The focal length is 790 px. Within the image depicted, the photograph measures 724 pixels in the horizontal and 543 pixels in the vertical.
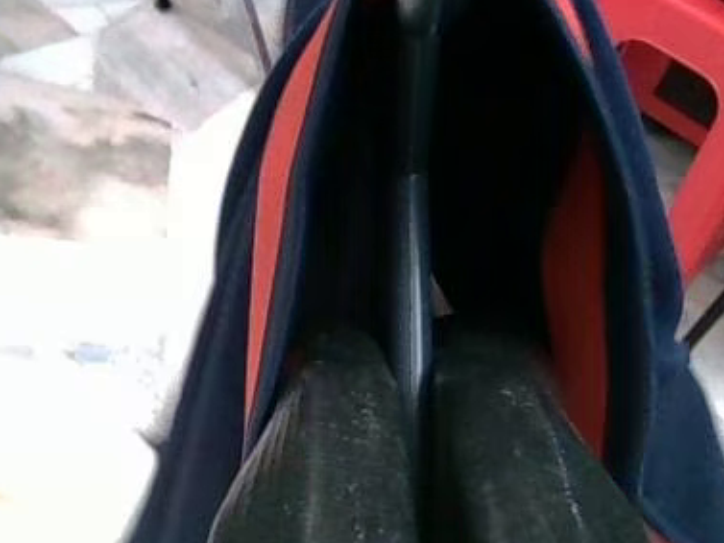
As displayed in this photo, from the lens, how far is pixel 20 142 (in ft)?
3.967

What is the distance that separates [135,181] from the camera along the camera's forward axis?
1187mm

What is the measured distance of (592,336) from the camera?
9.3 cm

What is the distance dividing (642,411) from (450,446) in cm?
3.4

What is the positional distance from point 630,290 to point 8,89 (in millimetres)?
1375

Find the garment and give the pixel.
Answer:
[586,242]

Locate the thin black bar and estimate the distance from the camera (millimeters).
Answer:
(413,223), 89 millimeters

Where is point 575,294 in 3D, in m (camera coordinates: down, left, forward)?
(0.003, -0.026, 0.095)

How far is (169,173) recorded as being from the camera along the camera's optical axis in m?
1.205

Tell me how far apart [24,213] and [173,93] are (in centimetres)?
34.8

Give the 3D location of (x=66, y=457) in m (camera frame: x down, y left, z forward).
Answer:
(0.220, 0.348, 0.900)

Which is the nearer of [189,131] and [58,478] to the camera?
[58,478]

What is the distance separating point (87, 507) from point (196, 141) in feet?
2.038

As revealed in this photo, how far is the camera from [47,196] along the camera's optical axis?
114.5 centimetres

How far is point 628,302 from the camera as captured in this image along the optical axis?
0.297 ft

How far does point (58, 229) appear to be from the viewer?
1109mm

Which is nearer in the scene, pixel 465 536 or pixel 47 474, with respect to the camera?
pixel 465 536

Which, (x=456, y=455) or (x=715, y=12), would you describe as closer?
(x=456, y=455)

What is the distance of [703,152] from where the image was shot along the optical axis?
1.008m
